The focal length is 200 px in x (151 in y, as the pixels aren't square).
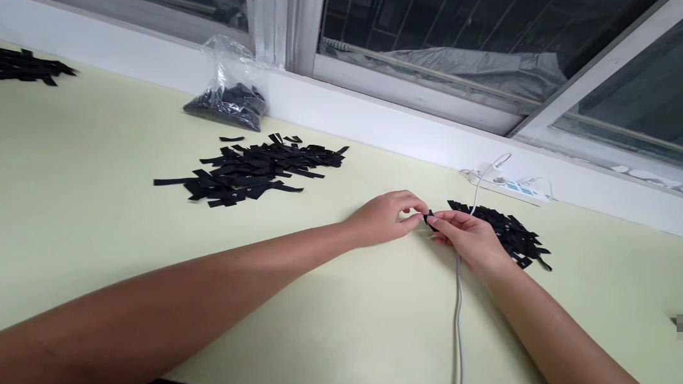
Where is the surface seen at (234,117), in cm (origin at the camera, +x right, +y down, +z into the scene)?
(-24.2, -22.8, 49.4)

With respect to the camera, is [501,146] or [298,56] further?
[298,56]

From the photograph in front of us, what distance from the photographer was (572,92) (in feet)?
1.316

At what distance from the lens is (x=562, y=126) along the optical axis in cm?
47.9

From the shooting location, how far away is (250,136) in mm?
490

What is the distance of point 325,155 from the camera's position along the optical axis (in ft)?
1.588

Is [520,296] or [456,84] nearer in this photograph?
[520,296]

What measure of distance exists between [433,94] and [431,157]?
0.239m

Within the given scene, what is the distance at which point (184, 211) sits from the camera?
29.9 centimetres

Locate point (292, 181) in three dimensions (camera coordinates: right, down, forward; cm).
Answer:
(-8.9, -2.7, 39.2)

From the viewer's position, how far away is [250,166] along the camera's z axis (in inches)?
14.64

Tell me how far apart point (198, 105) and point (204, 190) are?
321mm

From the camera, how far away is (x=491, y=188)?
53.2cm

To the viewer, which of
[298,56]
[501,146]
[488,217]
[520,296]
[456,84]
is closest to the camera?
[520,296]

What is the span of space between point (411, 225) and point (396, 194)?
0.208 ft

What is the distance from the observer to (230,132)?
1.591 feet

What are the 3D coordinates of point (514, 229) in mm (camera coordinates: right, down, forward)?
(342, 98, 369)

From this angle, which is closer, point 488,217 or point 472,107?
point 488,217

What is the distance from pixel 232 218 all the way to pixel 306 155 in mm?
228

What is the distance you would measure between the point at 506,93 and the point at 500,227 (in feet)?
2.064

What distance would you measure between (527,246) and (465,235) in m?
0.231

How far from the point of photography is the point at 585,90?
1.276ft

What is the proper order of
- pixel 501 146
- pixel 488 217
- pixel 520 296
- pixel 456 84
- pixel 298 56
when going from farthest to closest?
1. pixel 456 84
2. pixel 298 56
3. pixel 501 146
4. pixel 488 217
5. pixel 520 296
